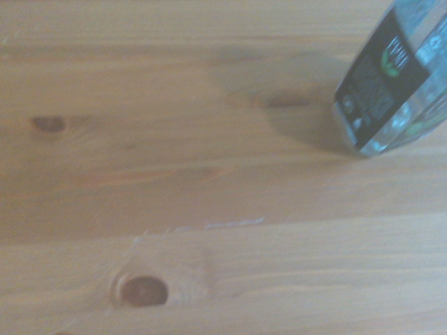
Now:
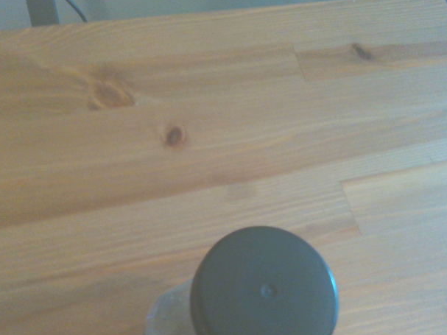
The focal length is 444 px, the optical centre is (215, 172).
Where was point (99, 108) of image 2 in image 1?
out of view
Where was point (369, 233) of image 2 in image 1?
out of view
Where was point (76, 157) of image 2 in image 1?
out of view
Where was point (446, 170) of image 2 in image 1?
out of view
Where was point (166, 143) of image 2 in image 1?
out of view
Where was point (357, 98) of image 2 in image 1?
out of view
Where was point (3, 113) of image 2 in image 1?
out of view
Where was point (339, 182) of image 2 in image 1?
out of view
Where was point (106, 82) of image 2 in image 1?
out of view
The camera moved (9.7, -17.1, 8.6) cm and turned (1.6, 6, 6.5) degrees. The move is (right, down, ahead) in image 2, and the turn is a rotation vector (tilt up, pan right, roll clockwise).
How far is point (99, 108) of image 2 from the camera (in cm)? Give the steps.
Same point in image 1: out of view, so can't triangulate
Depth ≈ 35.2 cm
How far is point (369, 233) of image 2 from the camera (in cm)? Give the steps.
Same point in image 1: out of view, so can't triangulate
Depth ≈ 34.1 cm
